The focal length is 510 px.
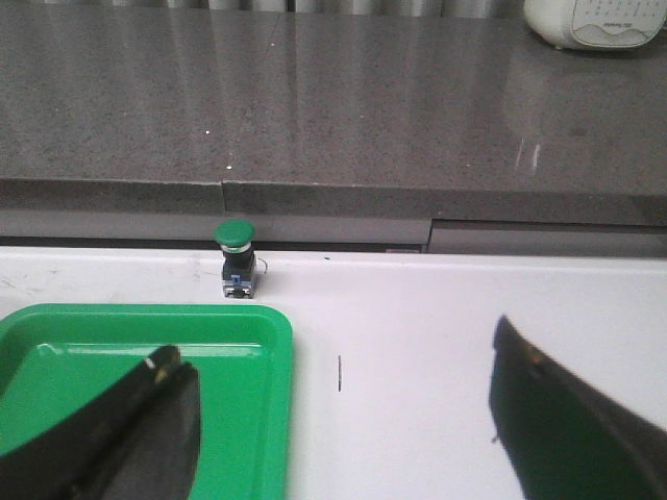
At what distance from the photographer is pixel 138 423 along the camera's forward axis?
0.09 meters

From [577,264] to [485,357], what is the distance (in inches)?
7.65

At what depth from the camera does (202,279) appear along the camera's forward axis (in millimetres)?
553

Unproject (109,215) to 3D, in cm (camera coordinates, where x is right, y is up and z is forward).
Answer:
(-24.0, 2.5, 56.3)

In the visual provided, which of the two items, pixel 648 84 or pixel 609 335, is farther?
pixel 648 84

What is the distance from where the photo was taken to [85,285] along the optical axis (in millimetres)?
541

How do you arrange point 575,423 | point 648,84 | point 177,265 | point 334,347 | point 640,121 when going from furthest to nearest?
point 648,84, point 640,121, point 177,265, point 334,347, point 575,423

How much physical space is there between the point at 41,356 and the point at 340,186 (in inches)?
12.60

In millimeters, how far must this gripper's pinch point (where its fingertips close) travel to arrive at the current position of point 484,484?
329

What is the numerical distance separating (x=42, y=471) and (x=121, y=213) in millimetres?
530

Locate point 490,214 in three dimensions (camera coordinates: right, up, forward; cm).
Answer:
(17.0, 2.5, 54.8)

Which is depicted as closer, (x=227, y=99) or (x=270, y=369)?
(x=270, y=369)

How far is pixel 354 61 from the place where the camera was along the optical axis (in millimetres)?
822

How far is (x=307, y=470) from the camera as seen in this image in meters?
0.39

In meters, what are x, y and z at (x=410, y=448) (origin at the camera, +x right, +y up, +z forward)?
(0.063, -0.166, 0.407)

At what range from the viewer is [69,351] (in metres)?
0.47

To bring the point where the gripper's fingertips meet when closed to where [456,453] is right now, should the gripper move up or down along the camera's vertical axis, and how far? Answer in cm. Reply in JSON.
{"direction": "down", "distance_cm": 13.7}

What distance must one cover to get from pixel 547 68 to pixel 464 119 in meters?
0.26

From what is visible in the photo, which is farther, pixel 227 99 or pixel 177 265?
pixel 227 99

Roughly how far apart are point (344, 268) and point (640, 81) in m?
0.57

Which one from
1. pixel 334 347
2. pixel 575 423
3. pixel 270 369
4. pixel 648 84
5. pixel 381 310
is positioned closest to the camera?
pixel 575 423

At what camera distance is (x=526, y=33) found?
956 millimetres

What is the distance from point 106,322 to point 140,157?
0.19m

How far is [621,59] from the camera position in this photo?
0.86 m

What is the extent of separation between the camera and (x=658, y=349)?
491 mm

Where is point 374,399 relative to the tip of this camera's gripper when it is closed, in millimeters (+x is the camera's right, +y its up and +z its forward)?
(35, -106, 323)

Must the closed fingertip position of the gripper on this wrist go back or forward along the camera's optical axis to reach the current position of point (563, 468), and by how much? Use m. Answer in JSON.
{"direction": "back", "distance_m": 0.033}
